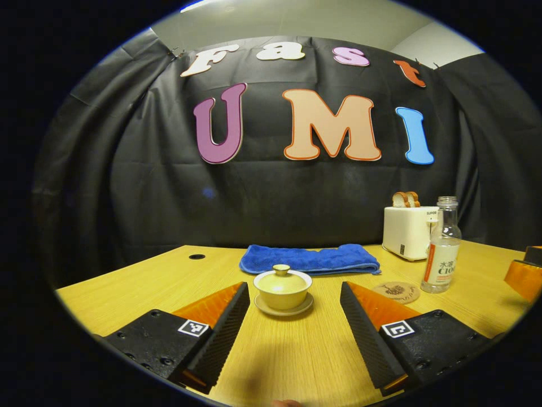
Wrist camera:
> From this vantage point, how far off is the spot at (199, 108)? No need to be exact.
roughly 0.60 m
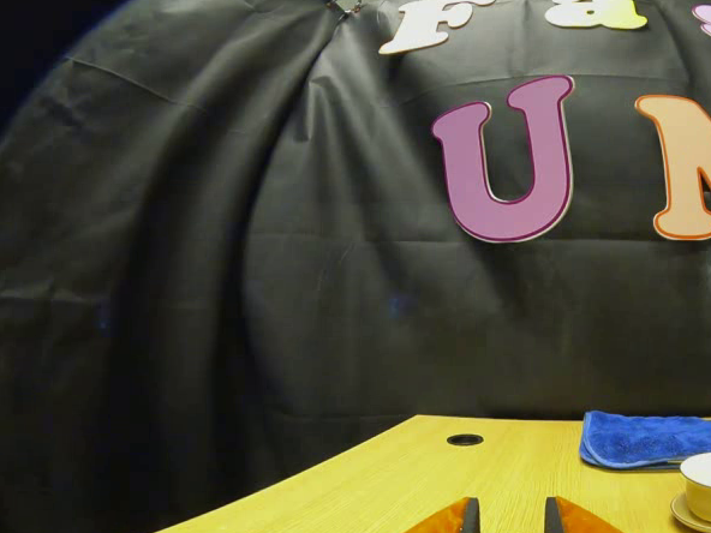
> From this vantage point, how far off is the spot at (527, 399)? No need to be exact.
roughly 0.57 m
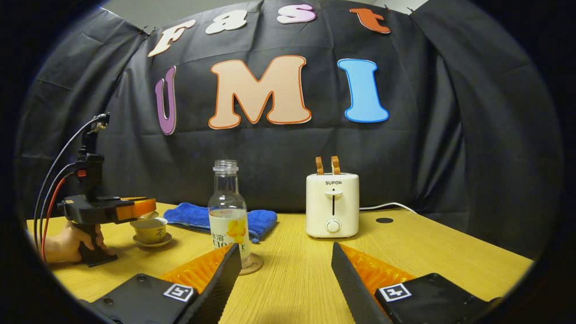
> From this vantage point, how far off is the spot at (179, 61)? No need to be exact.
roughly 0.68 m
